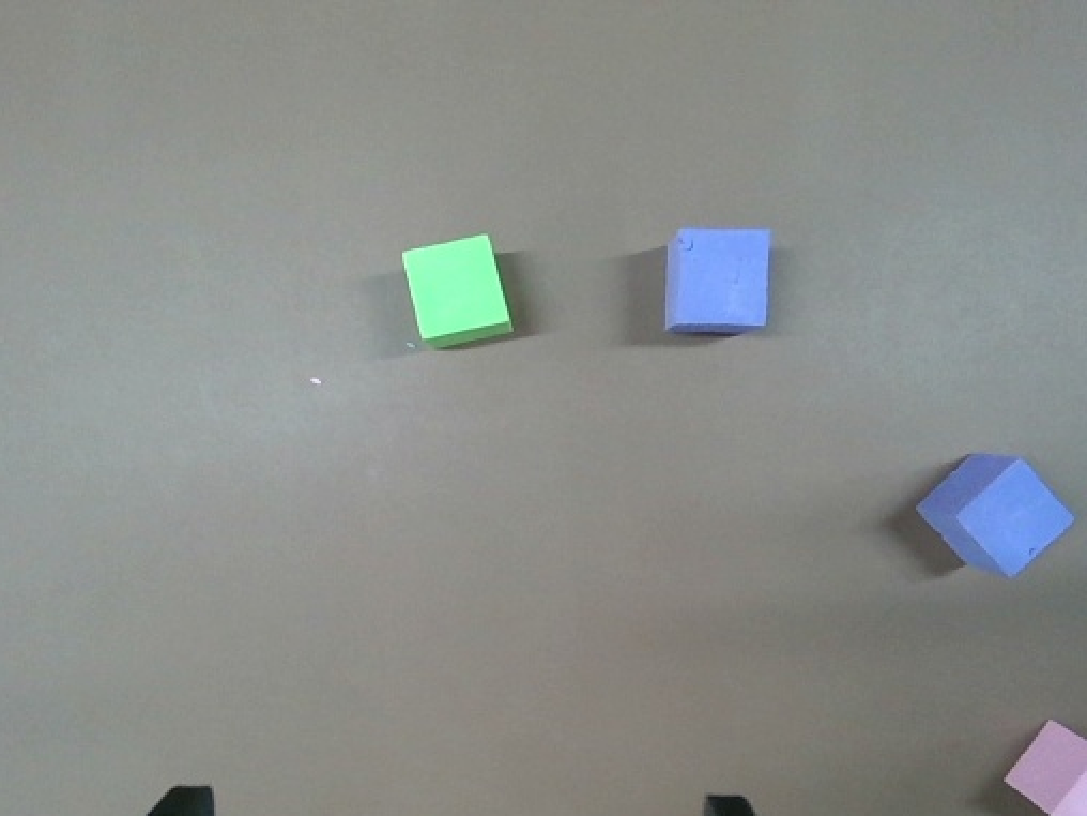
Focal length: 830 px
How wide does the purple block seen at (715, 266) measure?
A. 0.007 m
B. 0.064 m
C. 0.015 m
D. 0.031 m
B.
